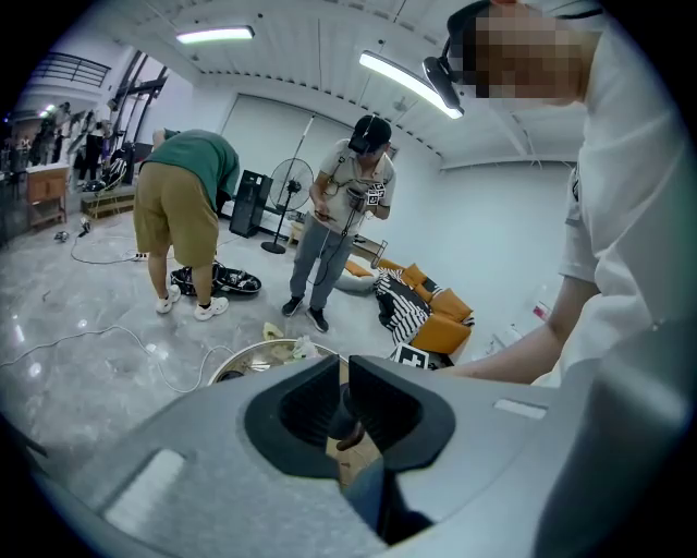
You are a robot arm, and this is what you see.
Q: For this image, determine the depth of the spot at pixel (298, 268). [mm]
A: 1349 mm, roughly.
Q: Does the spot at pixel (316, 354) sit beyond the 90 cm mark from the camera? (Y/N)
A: N
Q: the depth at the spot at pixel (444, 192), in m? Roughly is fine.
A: Roughly 2.71 m.
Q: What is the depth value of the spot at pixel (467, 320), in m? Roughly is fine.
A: 1.59 m from the camera.
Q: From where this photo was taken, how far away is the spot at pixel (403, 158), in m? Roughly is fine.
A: Looks like 2.85 m.
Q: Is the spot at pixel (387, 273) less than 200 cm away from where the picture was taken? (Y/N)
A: N
